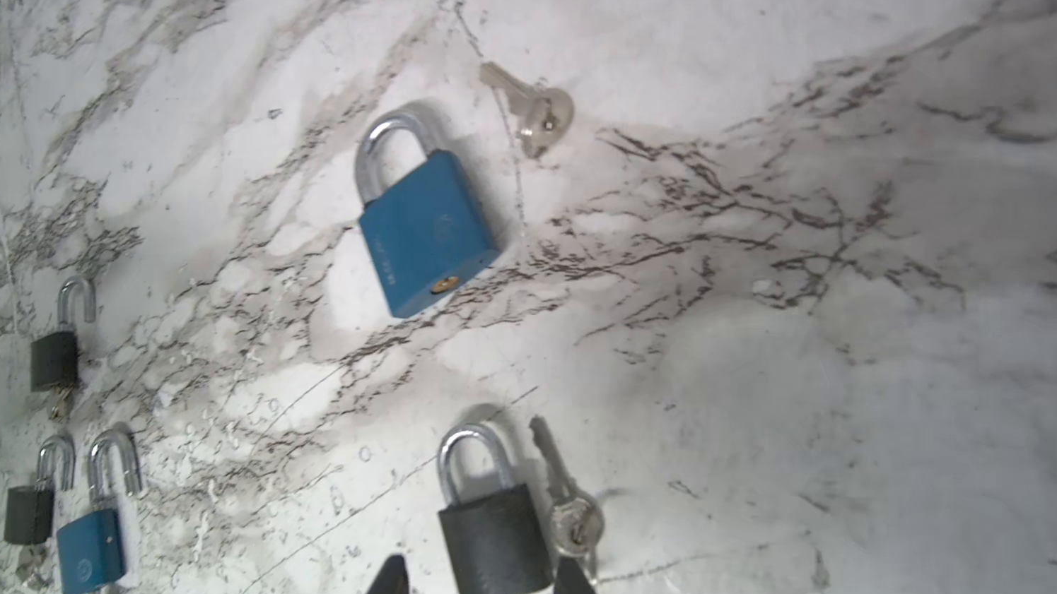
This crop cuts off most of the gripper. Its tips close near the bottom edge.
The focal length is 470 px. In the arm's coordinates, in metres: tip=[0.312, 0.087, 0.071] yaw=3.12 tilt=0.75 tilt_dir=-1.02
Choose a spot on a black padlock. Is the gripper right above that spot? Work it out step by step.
Black padlock: pixel (492, 530)
Where the gripper would land: (563, 514)
Gap right in the image: about -0.021 m
Gap up in the image: about -0.005 m
Image right, in the arm's axes = (cos(yaw), sin(yaw)) = (cos(3.12), sin(3.12)) = (-1.000, 0.022)
Image up, in the arm's axes = (-sin(yaw), cos(yaw)) = (-0.022, -1.000)
Move = gap right * image right + gap up * image up = -0.021 * (-1.000, 0.022) + (-0.005) * (-0.022, -1.000) = (0.021, 0.005) m
Target = tip + move = (0.312, 0.087) + (0.021, 0.005) = (0.333, 0.092) m
Length of the move = sqrt(0.021^2 + 0.005^2) = 0.022 m
Lined up (within 0.02 m)? 0.022 >= 0.02, so no
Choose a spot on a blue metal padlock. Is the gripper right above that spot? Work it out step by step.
Blue metal padlock: pixel (430, 245)
Where the gripper would land: (563, 514)
Gap right in the image: about -0.038 m
Gap up in the image: about 0.080 m
Image right, in the arm's axes = (cos(yaw), sin(yaw)) = (cos(3.12), sin(3.12)) = (-1.000, 0.022)
Image up, in the arm's axes = (-sin(yaw), cos(yaw)) = (-0.022, -1.000)
Move = gap right * image right + gap up * image up = -0.038 * (-1.000, 0.022) + 0.080 * (-0.022, -1.000) = (0.036, -0.081) m
Target = tip + move = (0.312, 0.087) + (0.036, -0.081) = (0.348, 0.006) m
Length of the move = sqrt(0.036^2 + (-0.081)^2) = 0.089 m
Lined up (within 0.02 m)? 0.089 >= 0.02, so no
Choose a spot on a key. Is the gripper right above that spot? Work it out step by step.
Key: pixel (544, 107)
Where the gripper would land: (563, 514)
Gap right in the image: about -0.001 m
Gap up in the image: about 0.121 m
Image right, in the arm's axes = (cos(yaw), sin(yaw)) = (cos(3.12), sin(3.12)) = (-1.000, 0.022)
Image up, in the arm's axes = (-sin(yaw), cos(yaw)) = (-0.022, -1.000)
Move = gap right * image right + gap up * image up = -0.001 * (-1.000, 0.022) + 0.121 * (-0.022, -1.000) = (-0.002, -0.121) m
Target = tip + move = (0.312, 0.087) + (-0.002, -0.121) = (0.310, -0.034) m
Length of the move = sqrt((-0.002)^2 + (-0.121)^2) = 0.121 m
Lined up (within 0.02 m)? 0.121 >= 0.02, so no
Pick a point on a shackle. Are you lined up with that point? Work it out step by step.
Shackle: pixel (407, 118)
Where the gripper would land: (563, 514)
Gap right in the image: about -0.052 m
Gap up in the image: about 0.128 m
Image right, in the arm's axes = (cos(yaw), sin(yaw)) = (cos(3.12), sin(3.12)) = (-1.000, 0.022)
Image up, in the arm's axes = (-sin(yaw), cos(yaw)) = (-0.022, -1.000)
Move = gap right * image right + gap up * image up = -0.052 * (-1.000, 0.022) + 0.128 * (-0.022, -1.000) = (0.049, -0.129) m
Target = tip + move = (0.312, 0.087) + (0.049, -0.129) = (0.361, -0.042) m
Length of the move = sqrt(0.049^2 + (-0.129)^2) = 0.138 m
Lined up (within 0.02 m)? 0.138 >= 0.02, so no
